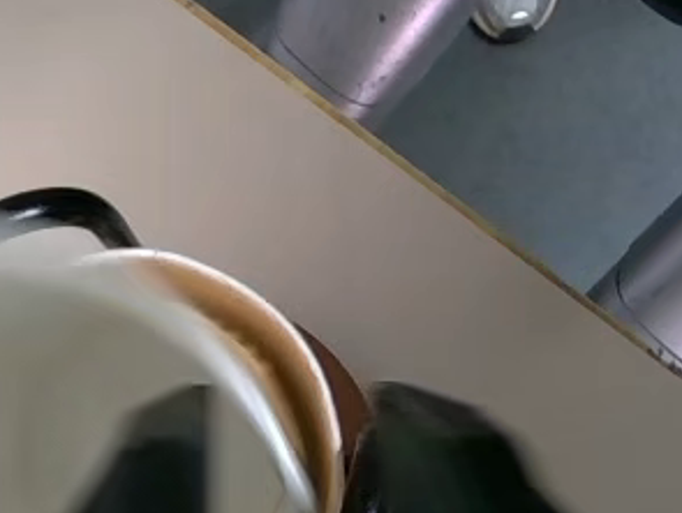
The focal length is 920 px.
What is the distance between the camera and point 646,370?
0.879ft

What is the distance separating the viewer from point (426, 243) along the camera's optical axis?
0.891 feet

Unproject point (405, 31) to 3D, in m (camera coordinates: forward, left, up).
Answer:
(0.476, -0.030, 0.111)

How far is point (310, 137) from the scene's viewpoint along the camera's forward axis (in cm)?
27.8

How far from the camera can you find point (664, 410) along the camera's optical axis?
26.6 centimetres

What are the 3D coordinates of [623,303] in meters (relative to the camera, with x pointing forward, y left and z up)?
(0.513, -0.147, -0.027)

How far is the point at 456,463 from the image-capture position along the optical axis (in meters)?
0.082

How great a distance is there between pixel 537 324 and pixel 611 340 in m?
0.021

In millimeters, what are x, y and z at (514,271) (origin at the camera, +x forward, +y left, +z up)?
(272, -48, -5)

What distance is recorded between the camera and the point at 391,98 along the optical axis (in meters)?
0.527

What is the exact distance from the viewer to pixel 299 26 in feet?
1.702

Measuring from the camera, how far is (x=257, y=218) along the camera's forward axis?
272 mm

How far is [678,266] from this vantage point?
1.575 ft
